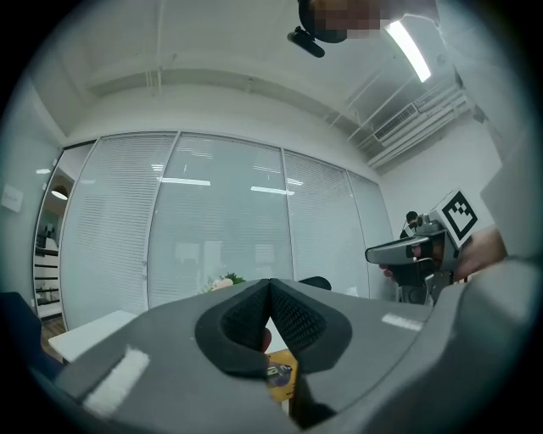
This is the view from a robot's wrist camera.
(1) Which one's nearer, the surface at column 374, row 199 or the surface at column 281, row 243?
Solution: The surface at column 281, row 243
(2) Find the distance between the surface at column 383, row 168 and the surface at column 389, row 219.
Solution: 1.083 m
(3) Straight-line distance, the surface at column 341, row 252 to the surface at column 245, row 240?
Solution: 0.971 m
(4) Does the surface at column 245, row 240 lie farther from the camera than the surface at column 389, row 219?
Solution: No
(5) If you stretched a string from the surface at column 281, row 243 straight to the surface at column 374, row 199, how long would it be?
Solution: 1.888 m
